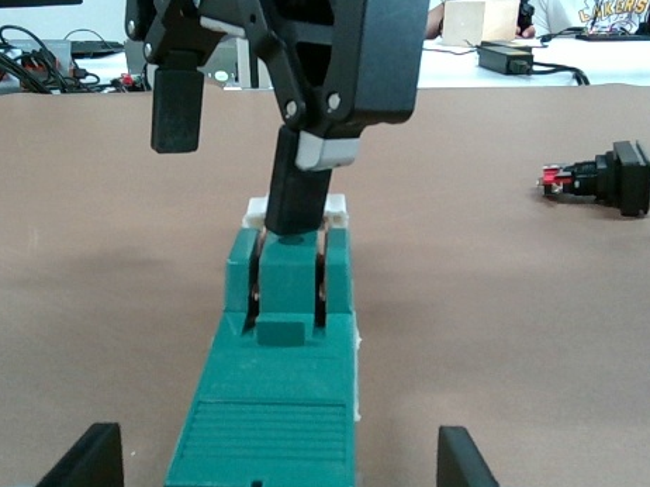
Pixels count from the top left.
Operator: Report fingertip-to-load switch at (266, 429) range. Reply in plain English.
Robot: The gap from the gripper tips to the load switch at (266, 429) is around 37 mm.
